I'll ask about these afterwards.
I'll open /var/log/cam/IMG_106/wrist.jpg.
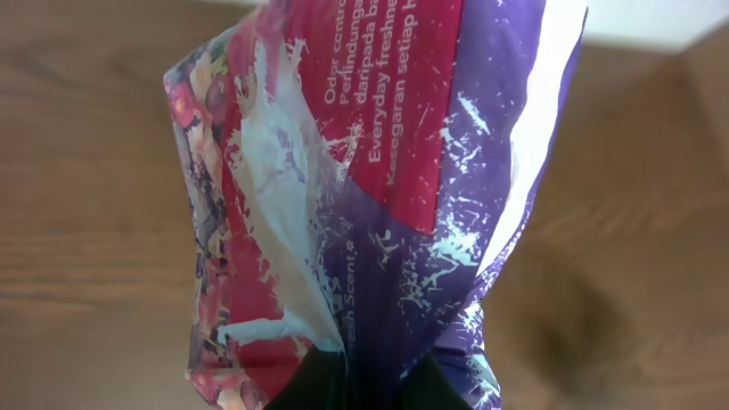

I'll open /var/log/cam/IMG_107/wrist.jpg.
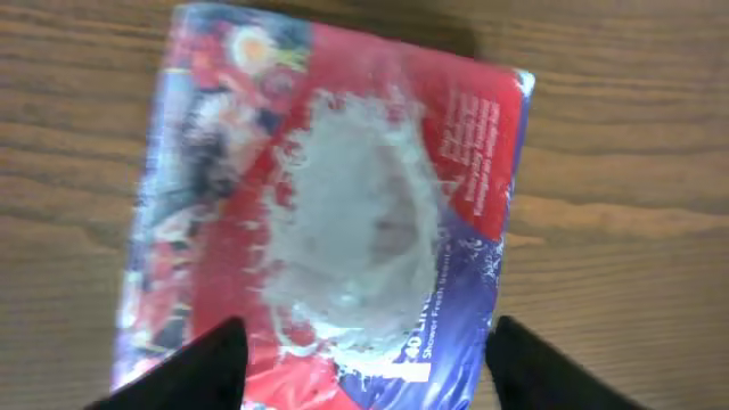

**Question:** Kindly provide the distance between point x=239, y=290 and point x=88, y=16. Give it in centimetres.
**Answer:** 12.8

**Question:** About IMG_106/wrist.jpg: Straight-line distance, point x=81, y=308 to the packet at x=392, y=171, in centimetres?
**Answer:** 37.5

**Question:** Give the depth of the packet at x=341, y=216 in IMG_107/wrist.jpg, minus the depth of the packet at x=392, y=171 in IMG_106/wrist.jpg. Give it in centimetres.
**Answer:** 3.9

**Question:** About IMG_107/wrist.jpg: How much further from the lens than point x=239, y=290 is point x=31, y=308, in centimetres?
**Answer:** 3.8

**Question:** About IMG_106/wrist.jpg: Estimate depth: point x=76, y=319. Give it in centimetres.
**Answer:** 32.0

